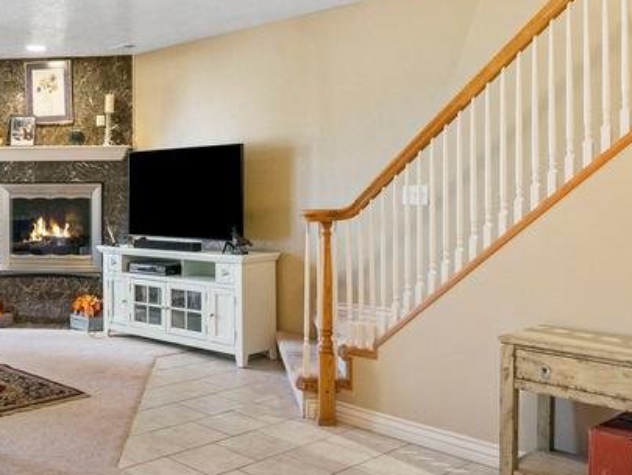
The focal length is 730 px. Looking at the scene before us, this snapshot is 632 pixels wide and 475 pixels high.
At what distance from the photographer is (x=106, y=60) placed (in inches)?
265

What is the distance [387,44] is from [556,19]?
5.05ft

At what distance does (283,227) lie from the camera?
5.91 metres

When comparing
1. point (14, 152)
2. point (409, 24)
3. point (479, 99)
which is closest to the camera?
point (479, 99)

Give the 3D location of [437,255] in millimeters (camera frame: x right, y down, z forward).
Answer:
(663, 94, 4663)

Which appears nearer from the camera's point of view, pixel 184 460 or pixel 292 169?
pixel 184 460

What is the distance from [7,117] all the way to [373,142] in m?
3.60

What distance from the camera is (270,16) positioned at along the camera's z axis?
5.56m

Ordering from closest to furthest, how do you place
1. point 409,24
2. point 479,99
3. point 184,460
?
point 184,460, point 479,99, point 409,24

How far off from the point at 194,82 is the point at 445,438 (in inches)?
149

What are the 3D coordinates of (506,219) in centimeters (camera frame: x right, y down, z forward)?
(83, -9, 372)

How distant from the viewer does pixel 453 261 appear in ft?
12.9

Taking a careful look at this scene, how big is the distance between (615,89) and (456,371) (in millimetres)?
1556

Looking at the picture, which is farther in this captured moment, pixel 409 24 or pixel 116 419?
pixel 409 24

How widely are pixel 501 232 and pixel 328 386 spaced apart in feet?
4.11

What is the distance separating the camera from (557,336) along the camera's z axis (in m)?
3.27

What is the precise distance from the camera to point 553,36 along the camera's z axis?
381 centimetres

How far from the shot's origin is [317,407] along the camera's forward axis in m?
4.29

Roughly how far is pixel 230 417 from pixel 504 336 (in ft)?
5.49

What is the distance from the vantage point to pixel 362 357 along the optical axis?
4.18 m

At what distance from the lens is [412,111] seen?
5.12m

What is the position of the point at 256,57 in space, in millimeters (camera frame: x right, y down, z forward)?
(-495, -1463, 5934)

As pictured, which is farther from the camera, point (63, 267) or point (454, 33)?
point (63, 267)
